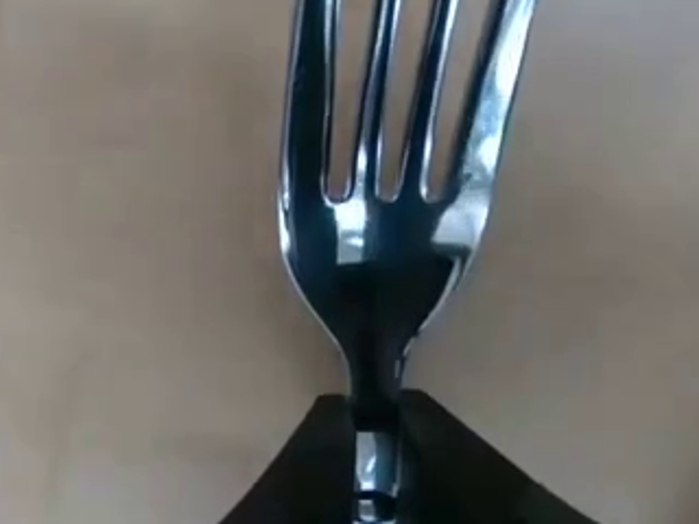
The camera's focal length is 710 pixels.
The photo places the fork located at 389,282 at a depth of 4 in.
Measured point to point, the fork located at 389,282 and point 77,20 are 2 in apart.
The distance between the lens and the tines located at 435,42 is 4 in.
